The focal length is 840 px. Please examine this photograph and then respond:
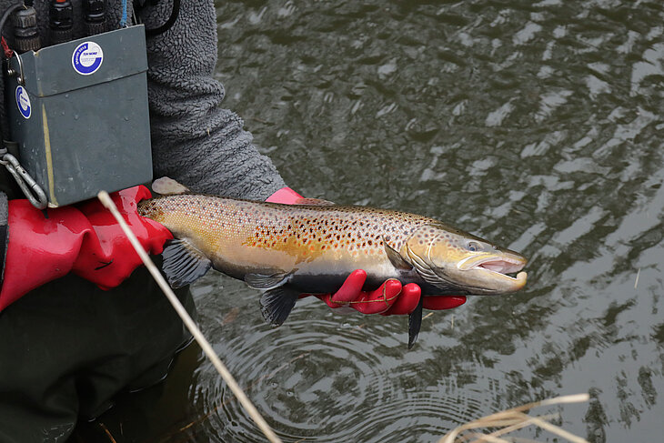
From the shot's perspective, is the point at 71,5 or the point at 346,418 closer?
the point at 71,5

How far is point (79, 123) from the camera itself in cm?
236

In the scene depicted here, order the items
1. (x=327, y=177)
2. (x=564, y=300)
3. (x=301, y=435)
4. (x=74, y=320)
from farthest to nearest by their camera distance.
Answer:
(x=327, y=177) > (x=564, y=300) > (x=301, y=435) > (x=74, y=320)

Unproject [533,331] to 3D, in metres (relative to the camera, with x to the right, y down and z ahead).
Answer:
(0.93, 0.51, 3.90)

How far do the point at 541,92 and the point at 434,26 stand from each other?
3.24 feet

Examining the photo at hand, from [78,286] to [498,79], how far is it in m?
3.49

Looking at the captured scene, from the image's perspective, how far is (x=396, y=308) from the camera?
8.92 ft

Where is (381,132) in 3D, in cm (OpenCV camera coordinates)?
(30, -54, 515)

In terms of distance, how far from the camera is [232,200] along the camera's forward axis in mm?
2857

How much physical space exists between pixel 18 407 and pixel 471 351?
1.94 metres

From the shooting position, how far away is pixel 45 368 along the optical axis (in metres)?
2.82

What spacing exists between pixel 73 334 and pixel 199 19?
1164 millimetres

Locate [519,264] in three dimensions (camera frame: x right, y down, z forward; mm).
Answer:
(605, 138, 2717)

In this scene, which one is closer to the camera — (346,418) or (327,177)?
(346,418)

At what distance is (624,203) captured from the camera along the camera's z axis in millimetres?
4598

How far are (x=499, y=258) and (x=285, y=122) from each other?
274cm

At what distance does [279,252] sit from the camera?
277cm

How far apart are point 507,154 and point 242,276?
2.58 meters

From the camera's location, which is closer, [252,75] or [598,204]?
[598,204]

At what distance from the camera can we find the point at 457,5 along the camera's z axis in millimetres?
6141

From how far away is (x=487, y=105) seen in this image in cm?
531

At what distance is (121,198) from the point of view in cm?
272

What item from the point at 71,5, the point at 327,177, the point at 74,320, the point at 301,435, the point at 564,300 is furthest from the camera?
the point at 327,177
